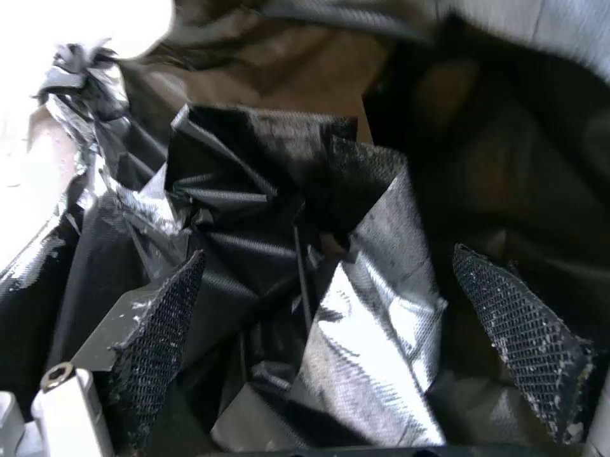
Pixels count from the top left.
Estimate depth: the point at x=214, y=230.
~8.5 inches.
